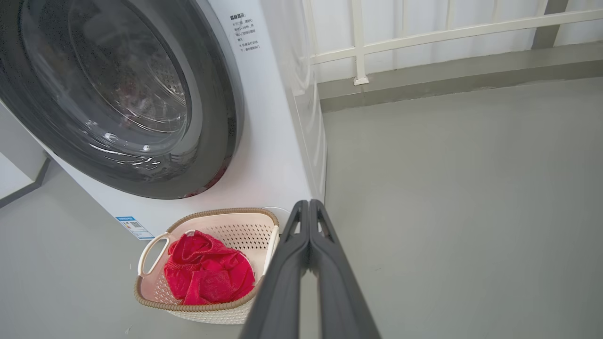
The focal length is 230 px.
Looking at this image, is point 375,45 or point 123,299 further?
point 375,45

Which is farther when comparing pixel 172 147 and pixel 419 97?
pixel 419 97

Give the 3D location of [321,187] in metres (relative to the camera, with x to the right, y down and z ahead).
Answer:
(0.064, -0.003, 0.688)

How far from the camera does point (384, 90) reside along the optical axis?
1.12 meters

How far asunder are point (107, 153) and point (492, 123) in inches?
47.47

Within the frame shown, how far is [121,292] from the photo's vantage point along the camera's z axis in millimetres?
658

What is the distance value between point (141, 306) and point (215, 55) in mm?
654

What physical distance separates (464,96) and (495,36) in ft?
1.27

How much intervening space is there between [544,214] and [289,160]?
62.9 centimetres

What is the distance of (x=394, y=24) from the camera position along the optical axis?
1.07 metres

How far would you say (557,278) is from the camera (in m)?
0.43

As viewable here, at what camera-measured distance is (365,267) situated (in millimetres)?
546

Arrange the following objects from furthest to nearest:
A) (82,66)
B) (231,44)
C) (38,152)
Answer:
1. (38,152)
2. (82,66)
3. (231,44)

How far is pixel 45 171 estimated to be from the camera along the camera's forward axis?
1465 millimetres

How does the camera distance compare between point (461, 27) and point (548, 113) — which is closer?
point (548, 113)

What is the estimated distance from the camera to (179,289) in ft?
1.59

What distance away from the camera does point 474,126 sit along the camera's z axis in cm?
85.7

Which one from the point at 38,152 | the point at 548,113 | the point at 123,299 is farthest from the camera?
the point at 38,152

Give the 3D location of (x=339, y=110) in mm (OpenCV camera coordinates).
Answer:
(205, -410, 1218)

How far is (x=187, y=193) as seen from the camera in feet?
1.67

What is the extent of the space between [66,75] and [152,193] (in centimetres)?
28.5

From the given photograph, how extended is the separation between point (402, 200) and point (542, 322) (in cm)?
37.7

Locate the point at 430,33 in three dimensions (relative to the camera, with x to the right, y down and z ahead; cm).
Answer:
(60.5, -72.3, 105.1)
